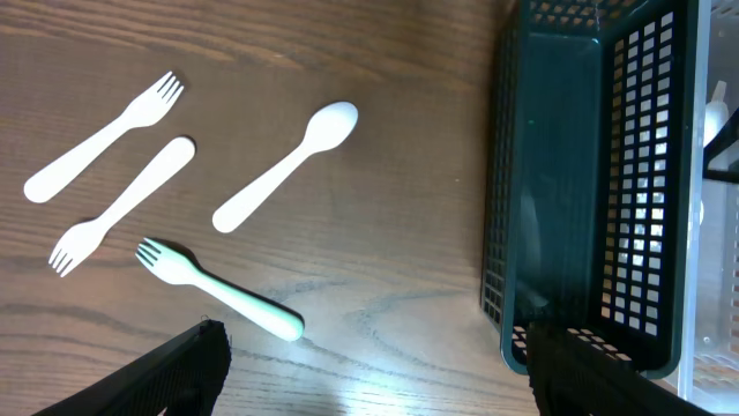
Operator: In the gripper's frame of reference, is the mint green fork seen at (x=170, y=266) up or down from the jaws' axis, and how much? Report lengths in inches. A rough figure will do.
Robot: down: 4
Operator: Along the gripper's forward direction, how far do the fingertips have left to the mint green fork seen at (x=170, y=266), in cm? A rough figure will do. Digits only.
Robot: 19
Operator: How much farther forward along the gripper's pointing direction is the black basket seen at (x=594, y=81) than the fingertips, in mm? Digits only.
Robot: 290
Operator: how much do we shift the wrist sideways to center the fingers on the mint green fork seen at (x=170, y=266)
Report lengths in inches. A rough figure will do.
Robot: left: 7
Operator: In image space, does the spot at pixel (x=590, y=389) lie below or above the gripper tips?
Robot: Below
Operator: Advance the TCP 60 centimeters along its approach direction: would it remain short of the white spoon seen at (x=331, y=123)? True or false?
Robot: False
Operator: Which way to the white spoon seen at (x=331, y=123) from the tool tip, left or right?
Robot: left
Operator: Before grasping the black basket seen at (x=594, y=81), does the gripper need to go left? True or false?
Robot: False
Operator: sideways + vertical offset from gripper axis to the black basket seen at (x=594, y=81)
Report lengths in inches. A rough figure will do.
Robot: right: 8; up: 1
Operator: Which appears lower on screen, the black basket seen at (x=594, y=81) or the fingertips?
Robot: The fingertips
